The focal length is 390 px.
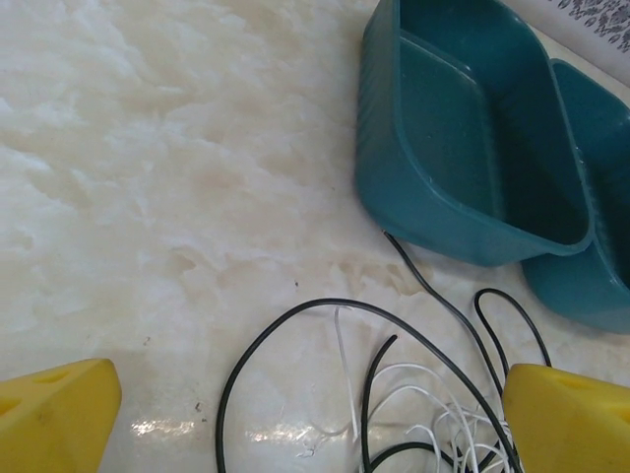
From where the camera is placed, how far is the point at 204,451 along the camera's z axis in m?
0.16

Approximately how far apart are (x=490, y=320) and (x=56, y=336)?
0.26 m

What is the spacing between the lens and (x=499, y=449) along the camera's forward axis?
23.5 centimetres

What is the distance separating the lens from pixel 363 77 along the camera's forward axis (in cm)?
29.7

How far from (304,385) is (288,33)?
0.26 metres

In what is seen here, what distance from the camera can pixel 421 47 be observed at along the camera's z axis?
1.193 feet

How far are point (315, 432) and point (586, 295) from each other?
0.21 metres

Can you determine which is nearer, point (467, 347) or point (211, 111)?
point (211, 111)

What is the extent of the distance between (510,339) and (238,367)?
0.20 m

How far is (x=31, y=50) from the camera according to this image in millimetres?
198

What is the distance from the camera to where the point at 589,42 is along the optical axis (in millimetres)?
575

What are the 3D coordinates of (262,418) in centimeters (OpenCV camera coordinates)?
(-2.2, 8.3, 18.0)

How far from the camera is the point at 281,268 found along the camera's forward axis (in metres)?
0.21

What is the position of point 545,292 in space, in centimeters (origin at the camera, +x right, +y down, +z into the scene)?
(18.2, 4.0, 29.4)

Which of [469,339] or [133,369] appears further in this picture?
[469,339]

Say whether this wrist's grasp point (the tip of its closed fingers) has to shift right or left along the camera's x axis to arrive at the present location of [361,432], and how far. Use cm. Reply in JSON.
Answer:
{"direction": "right", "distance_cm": 2.6}

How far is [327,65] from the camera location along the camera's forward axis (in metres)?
0.30

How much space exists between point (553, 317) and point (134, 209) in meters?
0.32

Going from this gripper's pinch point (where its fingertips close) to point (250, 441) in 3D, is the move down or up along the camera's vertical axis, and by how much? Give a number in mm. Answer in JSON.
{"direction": "down", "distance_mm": 57}

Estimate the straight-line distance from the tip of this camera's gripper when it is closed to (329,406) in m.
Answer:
0.12

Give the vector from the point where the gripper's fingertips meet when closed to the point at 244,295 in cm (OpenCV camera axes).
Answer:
(-3.4, -0.6, 10.6)

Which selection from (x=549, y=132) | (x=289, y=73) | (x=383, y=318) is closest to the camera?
(x=383, y=318)

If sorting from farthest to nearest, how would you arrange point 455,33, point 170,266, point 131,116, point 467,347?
point 455,33 > point 467,347 > point 131,116 > point 170,266

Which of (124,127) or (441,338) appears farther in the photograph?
(441,338)

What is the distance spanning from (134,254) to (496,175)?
0.29 meters

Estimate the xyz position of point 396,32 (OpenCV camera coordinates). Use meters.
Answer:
(0.055, -0.129, 0.239)

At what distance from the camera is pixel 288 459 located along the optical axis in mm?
178
